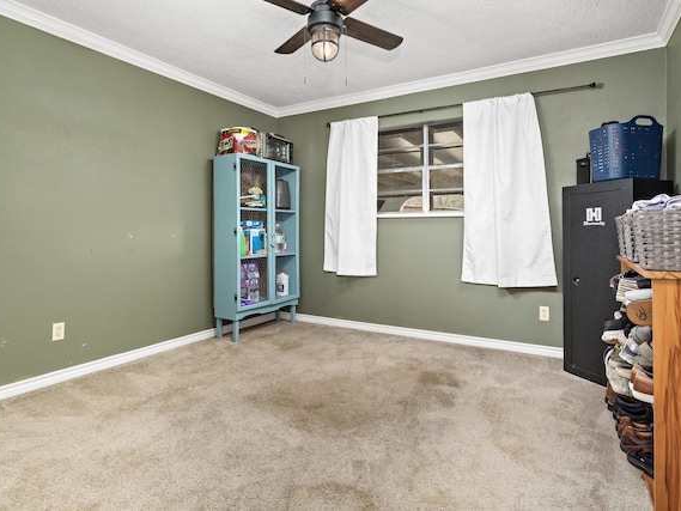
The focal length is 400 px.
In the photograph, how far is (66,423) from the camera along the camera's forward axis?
218 cm

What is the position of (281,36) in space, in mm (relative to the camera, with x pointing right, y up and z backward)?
(-429, 1611, -2930)

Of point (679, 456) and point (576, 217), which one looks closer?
point (679, 456)

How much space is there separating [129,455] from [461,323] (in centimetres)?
277

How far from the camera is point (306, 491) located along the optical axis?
1573mm

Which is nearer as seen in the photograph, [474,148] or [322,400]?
[322,400]

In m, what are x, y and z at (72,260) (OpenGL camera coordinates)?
(-1.91, -0.03, -2.88)

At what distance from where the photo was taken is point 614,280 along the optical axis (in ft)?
7.04

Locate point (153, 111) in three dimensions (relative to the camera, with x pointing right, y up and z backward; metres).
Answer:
(-1.58, 1.21, -3.40)

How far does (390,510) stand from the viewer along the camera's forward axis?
1457mm

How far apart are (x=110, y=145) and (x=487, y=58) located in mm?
3092

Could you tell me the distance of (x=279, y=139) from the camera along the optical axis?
4175mm

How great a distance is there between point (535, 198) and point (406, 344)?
5.53 ft

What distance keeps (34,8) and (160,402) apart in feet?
8.65

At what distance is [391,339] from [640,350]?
244cm

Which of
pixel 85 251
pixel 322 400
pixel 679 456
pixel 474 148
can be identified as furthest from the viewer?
pixel 474 148

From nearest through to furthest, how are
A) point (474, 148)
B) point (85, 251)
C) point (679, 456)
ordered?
point (679, 456) < point (85, 251) < point (474, 148)

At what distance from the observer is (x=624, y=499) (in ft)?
4.87

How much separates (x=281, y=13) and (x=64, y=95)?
163cm

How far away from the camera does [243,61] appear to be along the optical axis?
337cm

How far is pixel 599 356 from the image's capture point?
2606 mm

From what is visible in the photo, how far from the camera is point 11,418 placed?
2.25 m

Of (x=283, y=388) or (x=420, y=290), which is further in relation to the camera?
(x=420, y=290)
